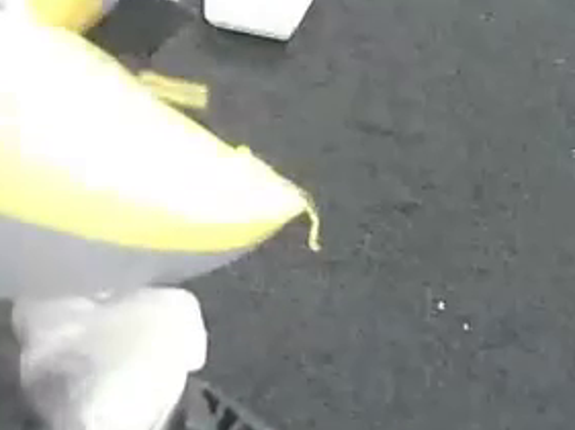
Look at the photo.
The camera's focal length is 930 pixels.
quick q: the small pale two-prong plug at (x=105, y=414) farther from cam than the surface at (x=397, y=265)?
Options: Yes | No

No

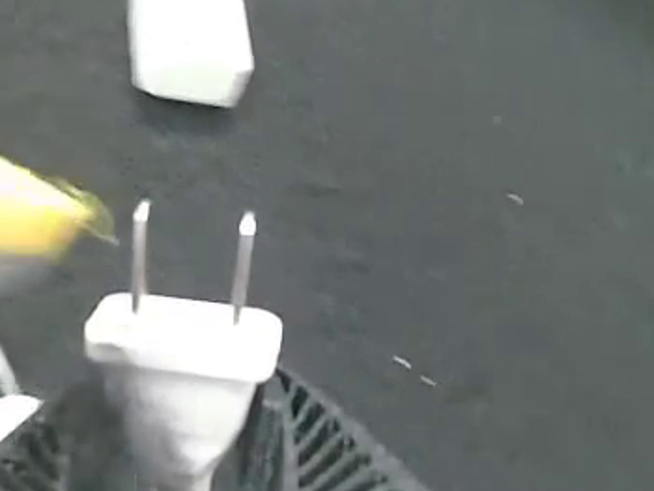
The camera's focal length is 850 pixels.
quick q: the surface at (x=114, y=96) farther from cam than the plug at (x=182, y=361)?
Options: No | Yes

Yes

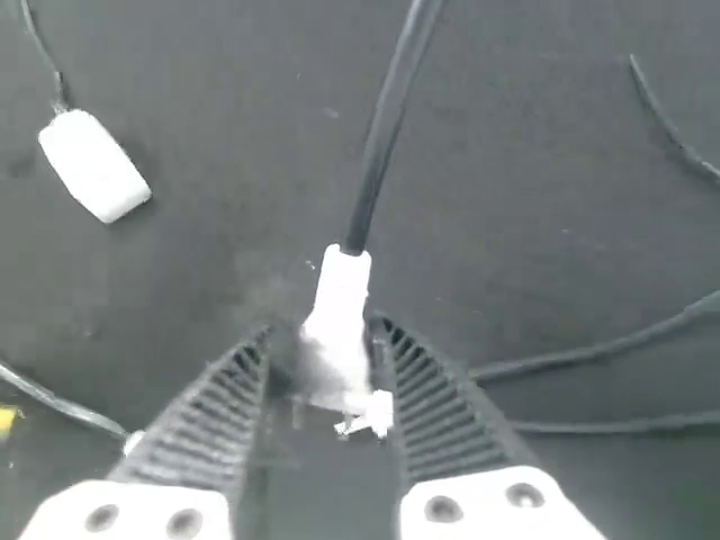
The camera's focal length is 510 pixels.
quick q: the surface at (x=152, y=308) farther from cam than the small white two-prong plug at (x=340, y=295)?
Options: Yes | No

Yes

